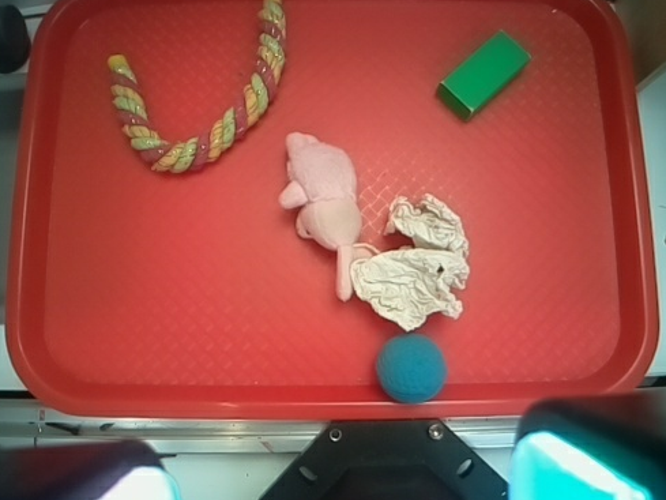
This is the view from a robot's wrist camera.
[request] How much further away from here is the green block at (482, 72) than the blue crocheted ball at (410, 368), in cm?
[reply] 5.0
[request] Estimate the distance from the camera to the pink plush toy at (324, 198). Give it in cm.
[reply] 27.7
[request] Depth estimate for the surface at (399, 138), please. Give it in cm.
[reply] 30.8
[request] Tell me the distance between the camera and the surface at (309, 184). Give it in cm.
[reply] 28.0
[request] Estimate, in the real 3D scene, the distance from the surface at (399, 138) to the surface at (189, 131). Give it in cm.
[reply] 14.2
